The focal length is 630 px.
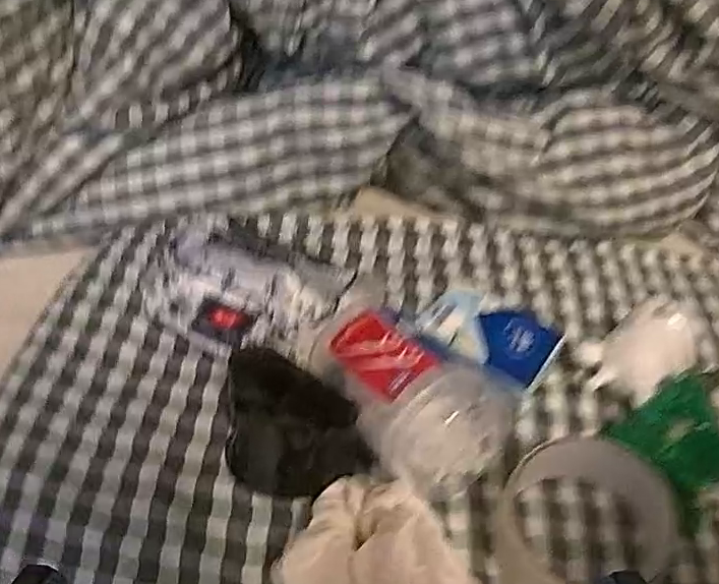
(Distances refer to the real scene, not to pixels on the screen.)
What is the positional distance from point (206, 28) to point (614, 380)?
0.34 meters

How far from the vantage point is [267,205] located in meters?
0.43

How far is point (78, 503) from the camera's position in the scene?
0.26 metres

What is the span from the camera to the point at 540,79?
0.41 metres

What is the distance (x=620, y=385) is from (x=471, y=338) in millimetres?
87

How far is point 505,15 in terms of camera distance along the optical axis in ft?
1.27

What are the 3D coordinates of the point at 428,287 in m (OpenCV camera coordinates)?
(0.043, -0.003, 0.390)

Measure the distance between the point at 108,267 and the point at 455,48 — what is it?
0.27 meters

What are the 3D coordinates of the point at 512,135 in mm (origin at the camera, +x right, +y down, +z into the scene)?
(107, -112, 426)

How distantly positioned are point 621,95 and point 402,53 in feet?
0.53

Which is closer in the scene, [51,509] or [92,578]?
[92,578]

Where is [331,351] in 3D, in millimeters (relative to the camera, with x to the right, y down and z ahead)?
(-13, 28, 293)

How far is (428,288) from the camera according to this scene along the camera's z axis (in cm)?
39.0

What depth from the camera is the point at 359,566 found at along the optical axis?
217 millimetres

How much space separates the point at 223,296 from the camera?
1.172 ft

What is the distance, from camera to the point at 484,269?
0.41 m

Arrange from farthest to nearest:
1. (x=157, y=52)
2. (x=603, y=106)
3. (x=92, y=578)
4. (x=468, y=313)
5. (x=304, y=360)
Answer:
(x=603, y=106) → (x=157, y=52) → (x=468, y=313) → (x=304, y=360) → (x=92, y=578)

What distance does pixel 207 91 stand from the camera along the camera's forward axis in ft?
1.44

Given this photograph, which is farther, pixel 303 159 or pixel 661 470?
pixel 303 159

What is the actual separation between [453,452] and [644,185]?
265 mm

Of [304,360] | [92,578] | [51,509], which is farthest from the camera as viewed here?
[304,360]

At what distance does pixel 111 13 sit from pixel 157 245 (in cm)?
16.1

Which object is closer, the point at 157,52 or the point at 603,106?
the point at 157,52
